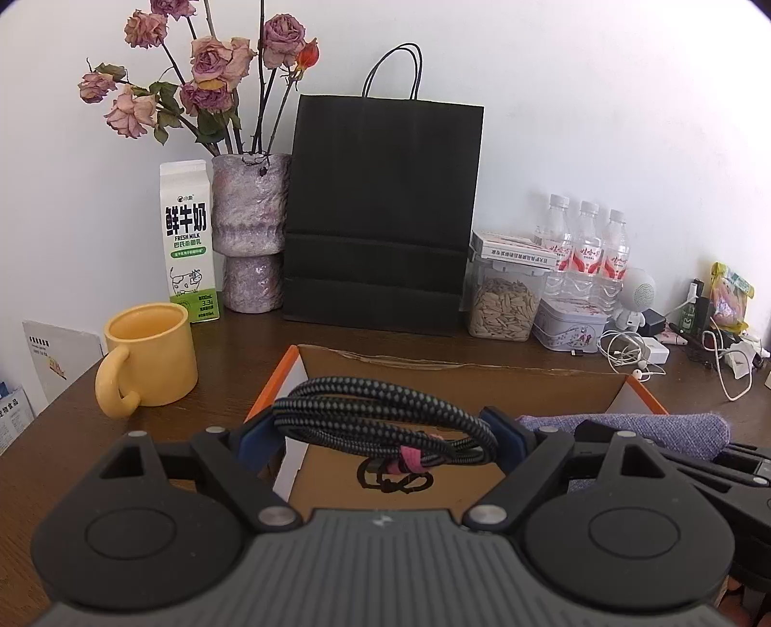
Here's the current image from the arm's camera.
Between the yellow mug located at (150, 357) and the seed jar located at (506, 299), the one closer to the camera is the yellow mug.
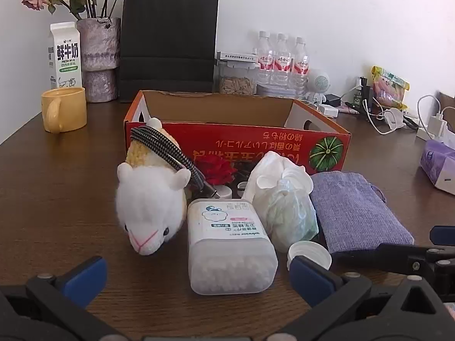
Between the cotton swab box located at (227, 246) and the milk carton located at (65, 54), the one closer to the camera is the cotton swab box.
